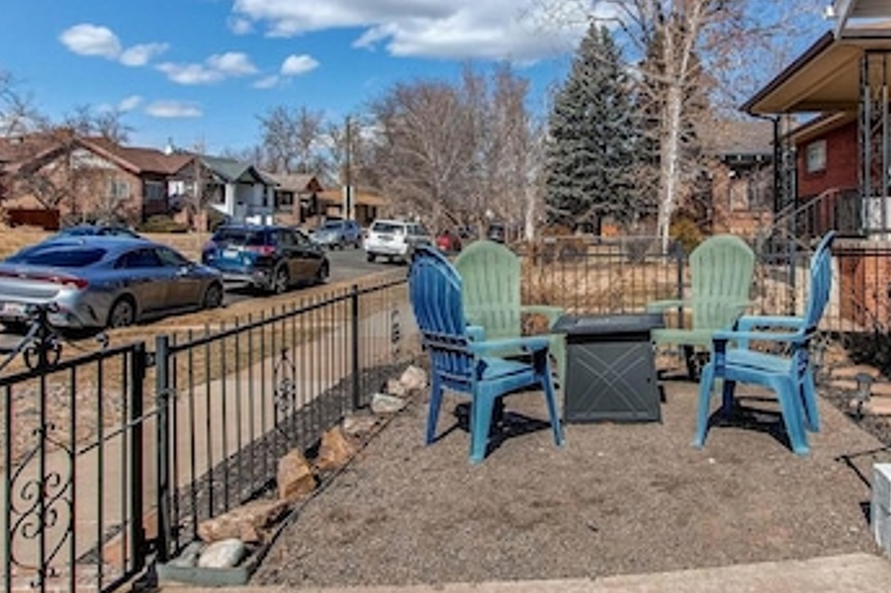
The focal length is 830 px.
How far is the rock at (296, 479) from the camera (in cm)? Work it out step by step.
Opposite edges: (294, 449), (294, 503)
Actual size ≈ 29.5 cm
Size in the image = 503 − 449 = 54 px
Depth = focal length × actual size ÷ size in the image = 830 × 29.5 ÷ 54 = 453.4 cm
